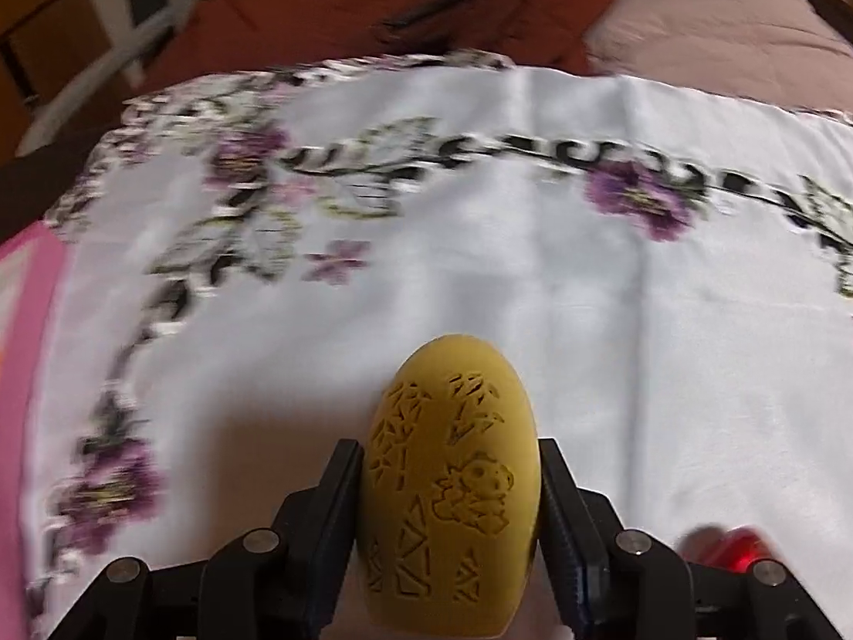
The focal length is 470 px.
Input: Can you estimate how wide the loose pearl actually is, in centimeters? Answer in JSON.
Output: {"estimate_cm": null}
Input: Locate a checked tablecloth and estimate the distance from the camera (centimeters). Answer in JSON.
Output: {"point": null, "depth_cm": null}
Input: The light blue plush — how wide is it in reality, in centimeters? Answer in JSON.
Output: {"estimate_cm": null}
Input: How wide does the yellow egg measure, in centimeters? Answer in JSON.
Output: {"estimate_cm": 3.9}
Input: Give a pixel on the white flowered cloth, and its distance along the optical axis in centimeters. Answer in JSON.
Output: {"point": [610, 326], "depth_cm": 17.5}
